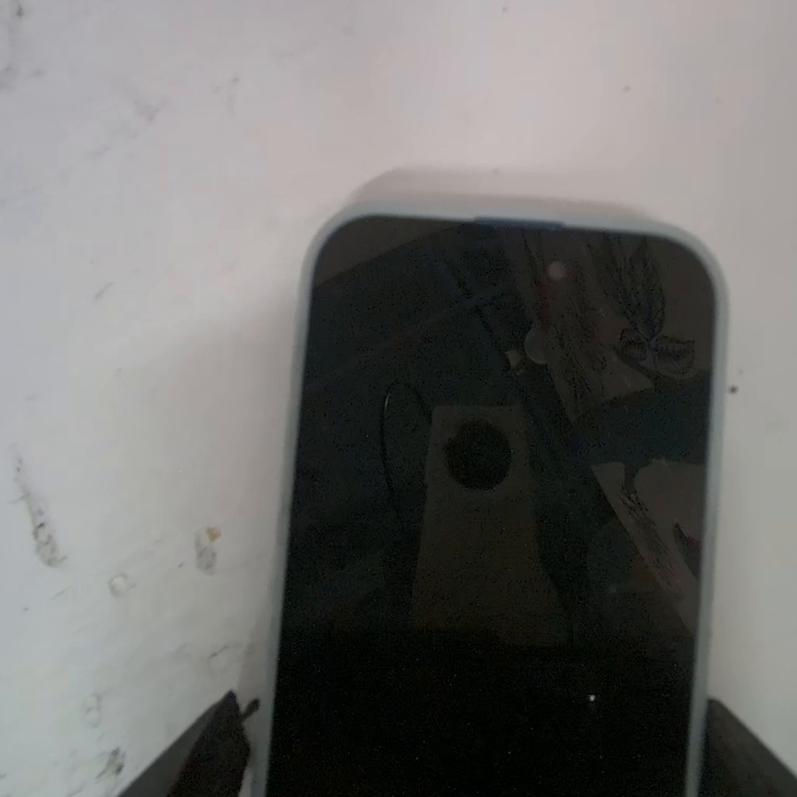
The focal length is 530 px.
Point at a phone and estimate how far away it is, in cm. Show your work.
Pixel: (479, 753)
Opposite edges: (283, 543), (703, 577)
Apparent size = sqrt((703 - 283)^2 + (577 - 543)^2) = 421 px
True size: about 6.8 cm
Distance from the camera = focal length * true size / apparent size = 530 * 6.8 / 421 = 8.6 cm
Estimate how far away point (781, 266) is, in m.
0.10
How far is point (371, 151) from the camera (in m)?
0.10
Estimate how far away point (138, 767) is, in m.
0.10
